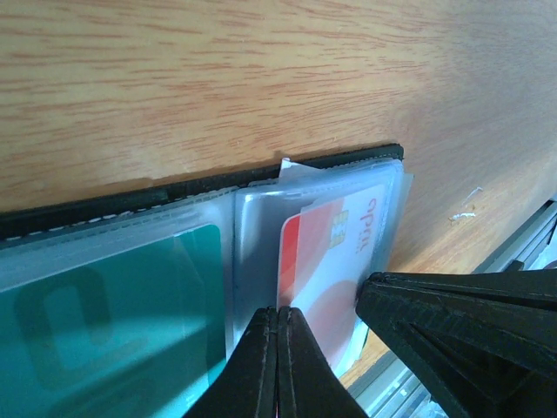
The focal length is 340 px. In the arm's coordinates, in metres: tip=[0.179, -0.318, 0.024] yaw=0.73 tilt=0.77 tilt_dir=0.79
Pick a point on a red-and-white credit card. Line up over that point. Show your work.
Red-and-white credit card: pixel (335, 252)
Spot straight below the gripper: (244, 301)
Error right in the picture ≈ 0.028 m
Error up in the picture ≈ 0.011 m
Picture right, in the arm's axes = (cos(yaw), sin(yaw)) = (cos(0.73), sin(0.73)) = (0.745, 0.667)
Picture up, in the arm's axes = (-sin(yaw), cos(yaw)) = (-0.667, 0.745)
Move = error right × picture right + error up × picture up = 0.028 × (0.745, 0.667) + 0.011 × (-0.667, 0.745) = (0.014, 0.027) m
Goal = tip + move = (0.179, -0.318) + (0.014, 0.027) = (0.193, -0.291) m
Distance to move = √(0.014² + 0.027²) = 0.030 m
Lined up before moving (within 0.02 m)? 0.030 ≥ 0.02, so no
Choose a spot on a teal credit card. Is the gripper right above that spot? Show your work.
Teal credit card: pixel (114, 305)
Spot straight below the gripper: (244, 301)
Error right in the picture ≈ -0.038 m
Error up in the picture ≈ 0.025 m
Picture right, in the arm's axes = (cos(yaw), sin(yaw)) = (cos(0.73), sin(0.73)) = (0.745, 0.667)
Picture up, in the arm's axes = (-sin(yaw), cos(yaw)) = (-0.667, 0.745)
Move = error right × picture right + error up × picture up = -0.038 × (0.745, 0.667) + 0.025 × (-0.667, 0.745) = (-0.045, -0.007) m
Goal = tip + move = (0.179, -0.318) + (-0.045, -0.007) = (0.134, -0.325) m
Distance to move = √((-0.045)² + (-0.007)²) = 0.046 m
Lined up (within 0.02 m)? 0.046 ≥ 0.02, so no
